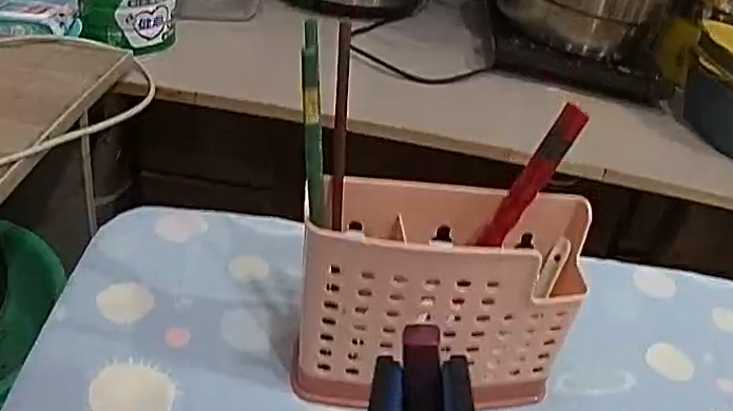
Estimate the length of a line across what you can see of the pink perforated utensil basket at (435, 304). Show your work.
True size ≈ 18.1 cm
Edges: (300, 287), (580, 311)
Apparent size = √((580 - 300)² + (311 - 287)²) = 281 px
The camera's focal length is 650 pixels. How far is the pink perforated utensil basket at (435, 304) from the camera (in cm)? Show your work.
Distance = focal length × true size / apparent size = 650 × 18.1 / 281 = 41.9 cm
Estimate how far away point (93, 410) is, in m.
0.377
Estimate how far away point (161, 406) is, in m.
0.395
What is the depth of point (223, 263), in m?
0.525
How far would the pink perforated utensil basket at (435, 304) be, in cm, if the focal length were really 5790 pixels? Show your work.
Distance = focal length × true size / apparent size = 5790 × 18.1 / 281 = 373.0 cm
